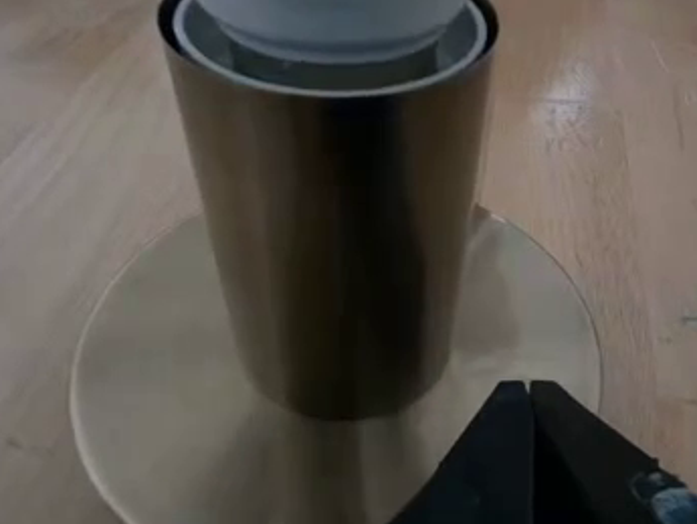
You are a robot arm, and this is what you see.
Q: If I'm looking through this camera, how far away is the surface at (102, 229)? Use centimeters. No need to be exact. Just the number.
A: 22
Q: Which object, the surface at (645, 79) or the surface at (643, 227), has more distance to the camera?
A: surface at (645, 79)
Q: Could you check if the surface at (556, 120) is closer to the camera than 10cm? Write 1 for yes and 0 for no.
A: 0
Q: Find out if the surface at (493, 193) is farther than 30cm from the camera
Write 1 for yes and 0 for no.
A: 0
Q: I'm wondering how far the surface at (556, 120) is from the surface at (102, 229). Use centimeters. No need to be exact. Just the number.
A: 17
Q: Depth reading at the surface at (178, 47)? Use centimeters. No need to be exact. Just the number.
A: 9
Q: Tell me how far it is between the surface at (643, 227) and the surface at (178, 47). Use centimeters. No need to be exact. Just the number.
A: 17
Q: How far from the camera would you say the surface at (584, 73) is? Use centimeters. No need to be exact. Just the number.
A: 28
